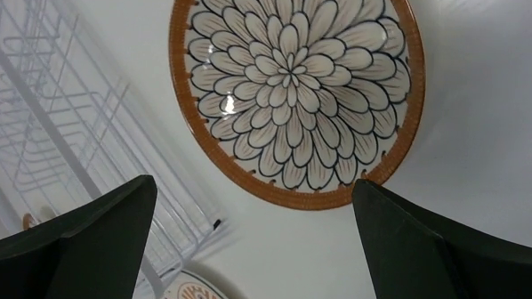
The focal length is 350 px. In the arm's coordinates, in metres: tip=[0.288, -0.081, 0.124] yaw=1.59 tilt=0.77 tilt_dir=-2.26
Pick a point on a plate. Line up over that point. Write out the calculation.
Plate: at (296, 44)
Spot straight below the gripper: (361, 110)
Gap right in the image ≈ -0.055 m
Gap up in the image ≈ 0.041 m
Image right, in the arm's axes = (cos(yaw), sin(yaw)) = (cos(1.59), sin(1.59)) = (-0.019, 1.000)
Image up, in the arm's axes = (-sin(yaw), cos(yaw)) = (-1.000, -0.019)
Move = gap right × image right + gap up × image up = -0.055 × (-0.019, 1.000) + 0.041 × (-1.000, -0.019) = (-0.040, -0.056) m
New position = tip + move = (0.288, -0.081) + (-0.040, -0.056) = (0.248, -0.137) m
Length of the move = √((-0.040)² + (-0.056)²) = 0.069 m
Lined up already (within 0.02 m)? 0.069 ≥ 0.02, so no
